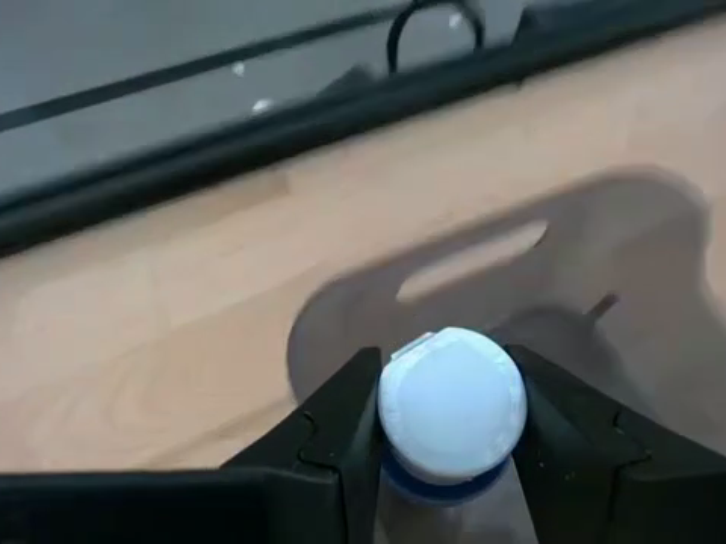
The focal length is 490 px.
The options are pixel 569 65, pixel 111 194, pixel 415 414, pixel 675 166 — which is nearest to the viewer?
pixel 415 414

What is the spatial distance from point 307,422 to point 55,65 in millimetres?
1331

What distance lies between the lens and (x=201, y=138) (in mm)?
241

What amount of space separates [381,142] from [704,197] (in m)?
0.174

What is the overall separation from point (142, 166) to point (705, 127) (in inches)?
12.05

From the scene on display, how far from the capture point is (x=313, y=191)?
0.246m

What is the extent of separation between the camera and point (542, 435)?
79 mm

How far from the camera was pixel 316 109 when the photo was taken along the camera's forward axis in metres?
0.251

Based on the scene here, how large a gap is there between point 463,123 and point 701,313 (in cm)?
15.3

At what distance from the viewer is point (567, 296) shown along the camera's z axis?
221mm

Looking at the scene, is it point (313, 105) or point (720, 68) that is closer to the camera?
point (313, 105)

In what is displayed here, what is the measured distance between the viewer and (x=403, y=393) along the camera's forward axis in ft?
0.284

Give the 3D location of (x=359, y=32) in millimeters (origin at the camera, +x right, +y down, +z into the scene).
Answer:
(-10, -701, 1436)

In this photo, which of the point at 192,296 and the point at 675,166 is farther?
the point at 675,166

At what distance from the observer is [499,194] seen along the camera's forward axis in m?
0.247

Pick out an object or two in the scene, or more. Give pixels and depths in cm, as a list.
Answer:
- white cap (452, 405): 8.5 cm

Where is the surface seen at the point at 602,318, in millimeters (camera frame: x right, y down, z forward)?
(109, 21, 216)

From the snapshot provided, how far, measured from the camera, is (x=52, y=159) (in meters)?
1.079
